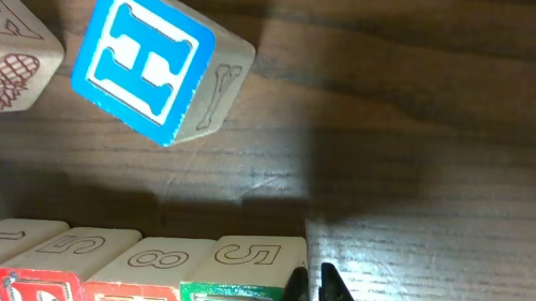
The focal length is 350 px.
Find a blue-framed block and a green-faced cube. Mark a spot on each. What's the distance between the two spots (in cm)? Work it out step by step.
Blue-framed block: pixel (147, 50), depth ~ 8.0 cm
Green-faced cube: pixel (233, 288), depth ~ 9.1 cm
Gap in the image plane ~ 6.1 cm
Depth gap = 9.1 - 8.0 = 1.1 cm
Straight-line distance = sqrt(gap in the image plane**2 + depth gap**2) = sqrt(6.1**2 + 1.1**2) = 6.2 cm
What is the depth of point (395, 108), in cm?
10.2
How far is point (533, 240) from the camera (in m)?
0.103
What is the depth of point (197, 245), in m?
0.117
